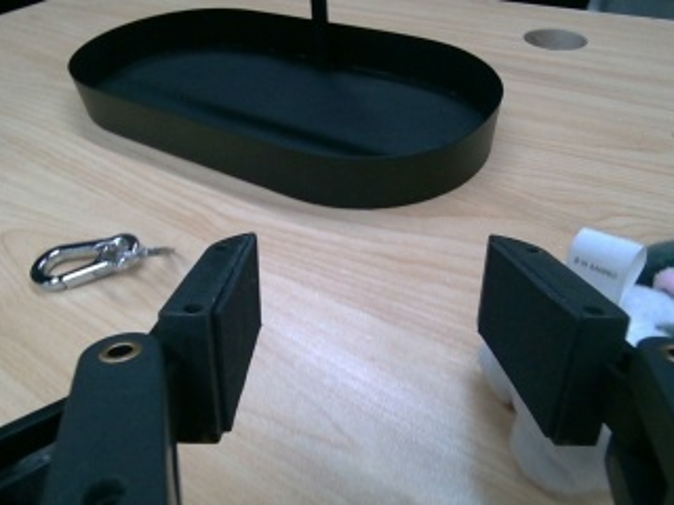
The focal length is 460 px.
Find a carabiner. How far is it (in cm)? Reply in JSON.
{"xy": [116, 251], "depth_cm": 19.9}
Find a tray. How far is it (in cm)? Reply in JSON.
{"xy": [340, 112], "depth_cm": 29.8}
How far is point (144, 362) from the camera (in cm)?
6.4
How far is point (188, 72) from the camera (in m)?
0.354
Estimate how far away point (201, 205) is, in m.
0.236
